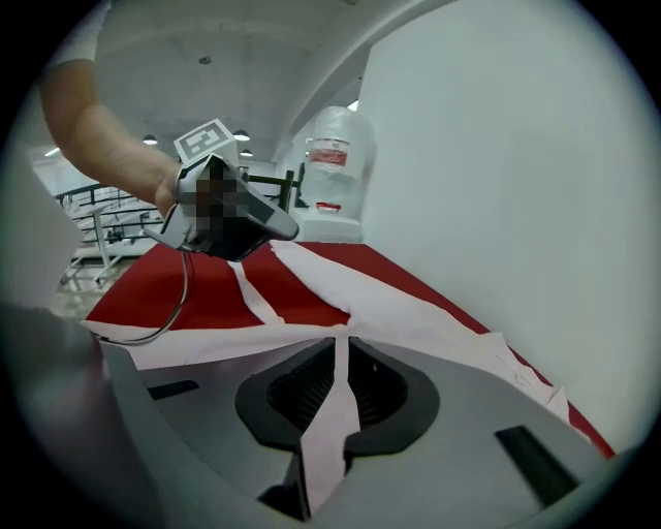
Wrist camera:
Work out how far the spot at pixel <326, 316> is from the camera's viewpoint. 25.1 cm
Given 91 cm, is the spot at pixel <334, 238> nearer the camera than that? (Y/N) Y
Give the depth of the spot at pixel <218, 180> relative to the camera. 12.6 cm
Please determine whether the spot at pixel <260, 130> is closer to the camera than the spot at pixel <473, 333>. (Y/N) N
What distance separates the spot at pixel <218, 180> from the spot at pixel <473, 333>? 47.7 cm
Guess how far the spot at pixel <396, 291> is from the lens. 34.8 cm
